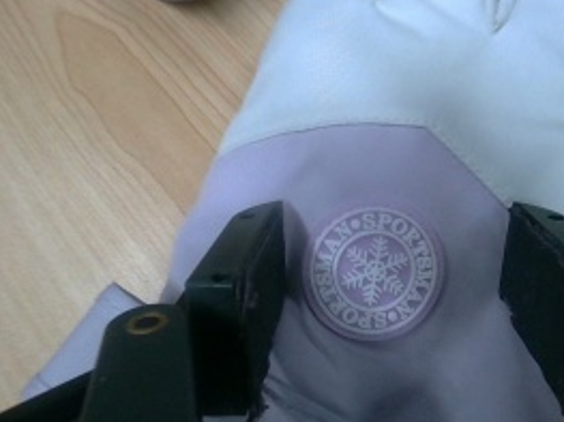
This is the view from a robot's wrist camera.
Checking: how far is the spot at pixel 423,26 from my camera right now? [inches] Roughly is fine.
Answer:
4 inches
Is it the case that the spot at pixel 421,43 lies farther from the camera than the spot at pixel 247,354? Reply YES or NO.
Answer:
YES
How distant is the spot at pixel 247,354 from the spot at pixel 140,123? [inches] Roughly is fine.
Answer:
4 inches
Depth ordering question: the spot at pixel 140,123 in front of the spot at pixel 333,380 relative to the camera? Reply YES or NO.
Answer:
NO
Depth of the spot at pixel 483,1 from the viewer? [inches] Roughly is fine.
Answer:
4 inches
